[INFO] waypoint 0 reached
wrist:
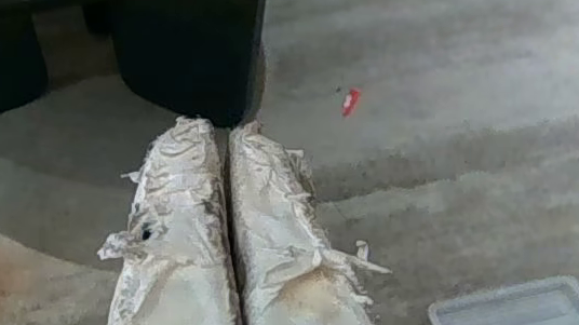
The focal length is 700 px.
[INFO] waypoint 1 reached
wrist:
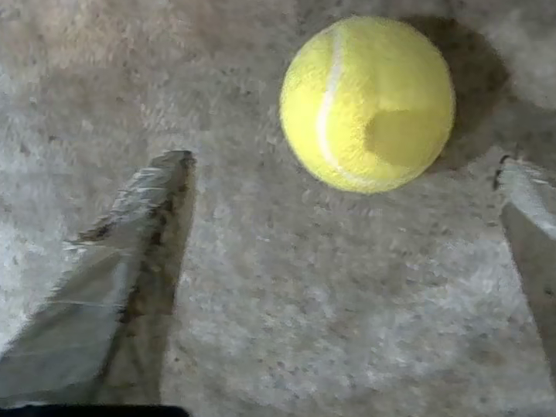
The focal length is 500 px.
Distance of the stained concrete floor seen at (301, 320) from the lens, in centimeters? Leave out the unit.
29.0
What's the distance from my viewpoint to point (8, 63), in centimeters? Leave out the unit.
34.0
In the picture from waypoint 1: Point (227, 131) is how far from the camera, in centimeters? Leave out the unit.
26.9
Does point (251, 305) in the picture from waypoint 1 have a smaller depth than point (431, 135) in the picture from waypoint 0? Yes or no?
yes
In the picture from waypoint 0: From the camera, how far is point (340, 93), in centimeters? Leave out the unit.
117.7
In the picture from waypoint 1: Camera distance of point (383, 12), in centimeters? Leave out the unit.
20.7
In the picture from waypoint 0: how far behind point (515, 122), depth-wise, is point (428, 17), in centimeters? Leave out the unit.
20.9
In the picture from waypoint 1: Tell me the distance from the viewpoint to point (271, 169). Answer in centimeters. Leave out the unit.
26.3
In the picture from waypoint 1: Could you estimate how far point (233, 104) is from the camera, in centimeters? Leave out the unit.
26.1
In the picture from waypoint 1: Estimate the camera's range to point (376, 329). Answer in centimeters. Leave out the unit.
26.6
